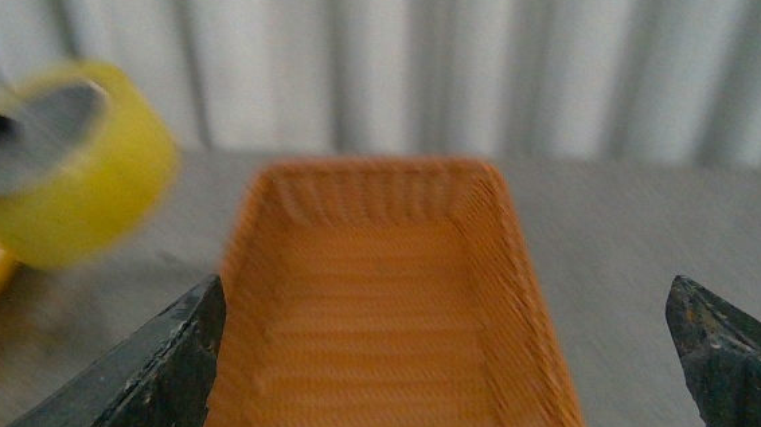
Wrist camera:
### Figure out the distance from the fingertips to the basket near (391, 339). Measure in millimeters. Number only.
312

### What is the projected distance from the fingertips to the tape near (70, 169) along the approach direction in millimeters? Number only.
144

### how far left or right do the fingers have to go to be in line with the tape near (70, 169)
Measure in millimeters. Number only. Count right as positive.
-162

